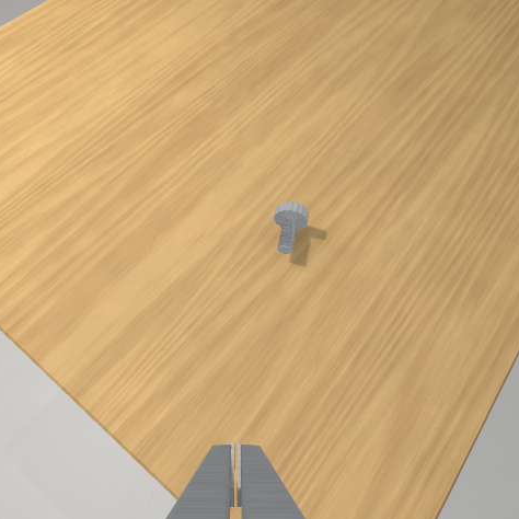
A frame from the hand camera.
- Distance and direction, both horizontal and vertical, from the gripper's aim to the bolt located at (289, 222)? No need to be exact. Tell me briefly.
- Translate 4 centimetres to the right and 3 centimetres up.
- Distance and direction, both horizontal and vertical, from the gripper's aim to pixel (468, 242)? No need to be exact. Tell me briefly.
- Translate 20 centimetres to the right and 1 centimetre up.
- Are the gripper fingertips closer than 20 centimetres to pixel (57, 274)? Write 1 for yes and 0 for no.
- 0
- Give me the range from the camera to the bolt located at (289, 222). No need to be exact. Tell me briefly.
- 36 centimetres from the camera.
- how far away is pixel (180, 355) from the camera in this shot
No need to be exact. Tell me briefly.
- That's 32 centimetres.
